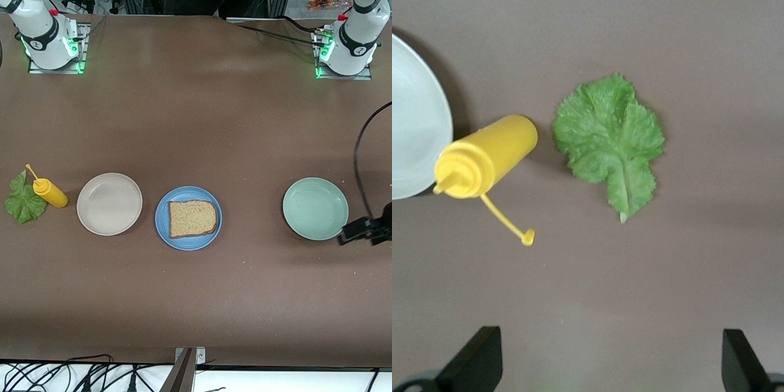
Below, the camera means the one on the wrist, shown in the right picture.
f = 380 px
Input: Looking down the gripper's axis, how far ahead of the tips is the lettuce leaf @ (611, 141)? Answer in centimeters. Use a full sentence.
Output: Only counting the approach direction, the lettuce leaf @ (611, 141) is forward of the fingertip plane by 26.5 centimeters.
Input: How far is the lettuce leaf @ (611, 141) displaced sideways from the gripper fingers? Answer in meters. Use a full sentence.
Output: Laterally, the lettuce leaf @ (611, 141) lies away from the gripper tips by 0.018 meters to the left.
